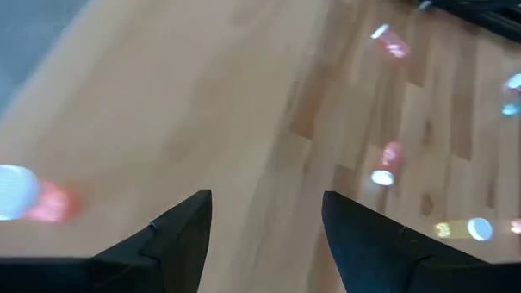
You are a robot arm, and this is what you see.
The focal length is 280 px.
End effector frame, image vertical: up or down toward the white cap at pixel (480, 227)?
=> down
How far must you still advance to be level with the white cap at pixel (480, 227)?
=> 0.194 m
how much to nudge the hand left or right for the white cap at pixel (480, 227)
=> right 0.276 m
